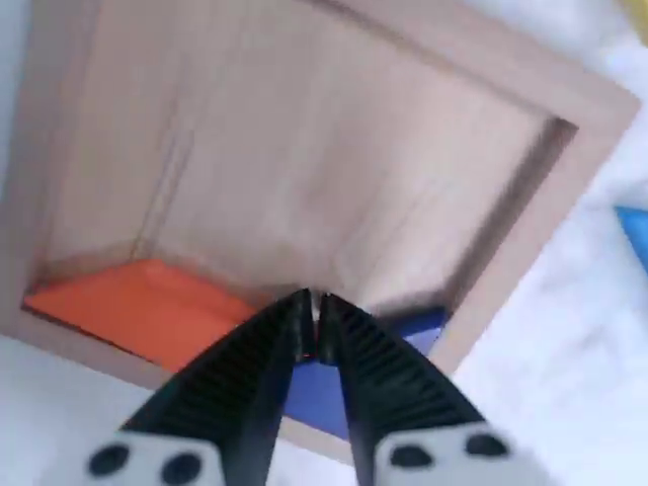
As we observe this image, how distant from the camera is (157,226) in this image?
11.7 cm

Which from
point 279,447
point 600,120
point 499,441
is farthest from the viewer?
point 279,447

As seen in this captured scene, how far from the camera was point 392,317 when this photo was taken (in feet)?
0.41

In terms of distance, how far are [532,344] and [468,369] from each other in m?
0.02

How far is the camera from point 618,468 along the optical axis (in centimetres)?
14.7

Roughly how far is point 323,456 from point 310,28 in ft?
0.39

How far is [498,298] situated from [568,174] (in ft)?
0.11

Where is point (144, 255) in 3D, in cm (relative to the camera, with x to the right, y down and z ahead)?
(-5.0, 0.3, 12.0)

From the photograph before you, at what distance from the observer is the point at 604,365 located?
13.1 centimetres

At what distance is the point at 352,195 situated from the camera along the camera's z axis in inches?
4.43

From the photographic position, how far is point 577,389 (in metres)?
0.14

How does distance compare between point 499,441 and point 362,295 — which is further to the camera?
point 362,295

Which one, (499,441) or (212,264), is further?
(212,264)

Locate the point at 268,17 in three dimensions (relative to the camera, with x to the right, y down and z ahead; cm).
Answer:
(-1.4, -4.8, 9.7)

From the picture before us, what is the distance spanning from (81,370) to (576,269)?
0.14 m

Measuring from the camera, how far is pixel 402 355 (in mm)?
103

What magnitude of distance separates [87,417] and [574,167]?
0.15m

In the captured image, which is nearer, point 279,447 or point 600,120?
point 600,120

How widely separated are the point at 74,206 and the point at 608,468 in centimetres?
17.7

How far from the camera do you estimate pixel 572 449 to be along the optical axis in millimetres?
144

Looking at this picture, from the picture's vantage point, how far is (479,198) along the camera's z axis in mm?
112

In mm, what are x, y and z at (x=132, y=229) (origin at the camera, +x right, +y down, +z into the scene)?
(-52, -4, 117)

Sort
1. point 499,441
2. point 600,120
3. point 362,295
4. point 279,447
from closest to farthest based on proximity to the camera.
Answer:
point 499,441 → point 600,120 → point 362,295 → point 279,447
